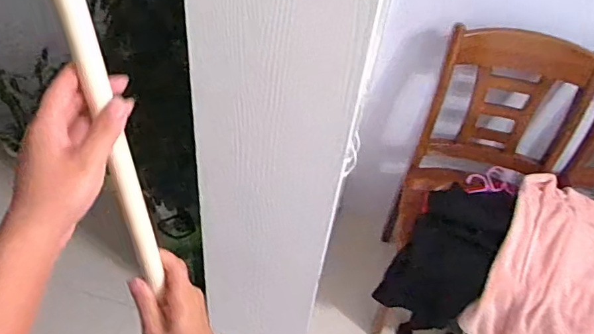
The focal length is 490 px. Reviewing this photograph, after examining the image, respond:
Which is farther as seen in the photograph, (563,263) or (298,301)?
(298,301)

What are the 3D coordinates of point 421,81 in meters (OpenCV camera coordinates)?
(0.384, -0.263, 1.509)

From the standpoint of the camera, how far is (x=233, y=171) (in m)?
1.04

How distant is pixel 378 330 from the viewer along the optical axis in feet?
4.92

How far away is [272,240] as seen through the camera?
45.99 inches

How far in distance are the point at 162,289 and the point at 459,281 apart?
1.02 metres

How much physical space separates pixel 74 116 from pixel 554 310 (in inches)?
45.20

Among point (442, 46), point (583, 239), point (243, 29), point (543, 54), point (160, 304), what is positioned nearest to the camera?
point (160, 304)

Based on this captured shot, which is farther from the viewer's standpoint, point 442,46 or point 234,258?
point 442,46

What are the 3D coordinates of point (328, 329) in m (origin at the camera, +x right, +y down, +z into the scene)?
(0.095, 0.493, 1.465)

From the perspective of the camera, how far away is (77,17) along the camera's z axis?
1.117 ft

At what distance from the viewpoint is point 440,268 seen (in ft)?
4.29

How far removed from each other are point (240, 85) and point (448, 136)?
2.584ft

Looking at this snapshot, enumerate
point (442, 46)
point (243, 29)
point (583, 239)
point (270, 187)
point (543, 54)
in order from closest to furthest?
point (243, 29) → point (270, 187) → point (583, 239) → point (543, 54) → point (442, 46)

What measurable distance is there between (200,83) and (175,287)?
52.0 centimetres

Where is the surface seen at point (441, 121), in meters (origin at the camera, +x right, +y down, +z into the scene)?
(0.429, -0.135, 1.456)

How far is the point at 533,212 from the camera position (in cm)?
117.6

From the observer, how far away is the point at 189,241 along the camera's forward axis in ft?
4.92

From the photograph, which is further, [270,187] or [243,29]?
[270,187]

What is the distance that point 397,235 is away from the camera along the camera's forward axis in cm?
138.7

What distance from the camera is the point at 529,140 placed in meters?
1.35

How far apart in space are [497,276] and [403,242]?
26.9 cm

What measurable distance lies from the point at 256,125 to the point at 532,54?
0.83 metres
